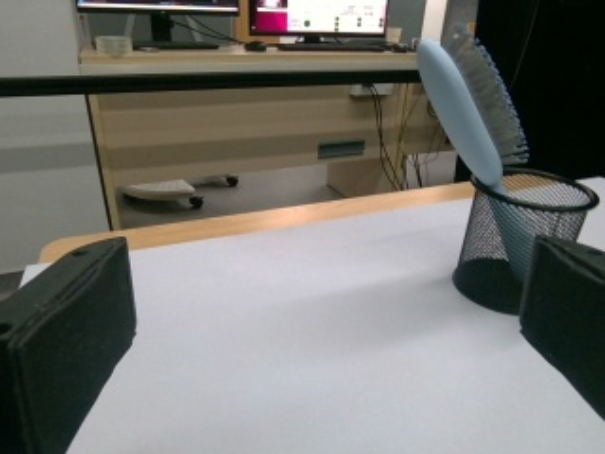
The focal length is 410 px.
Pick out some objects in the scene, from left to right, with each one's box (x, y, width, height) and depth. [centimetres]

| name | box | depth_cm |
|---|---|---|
| wooden desk | [40, 183, 435, 80] | 53.6 |
| wooden desk | [79, 47, 367, 182] | 136.9 |
| light blue hairbrush | [418, 28, 115, 252] | 27.0 |
| black mesh pen holder | [452, 168, 147, 146] | 31.0 |

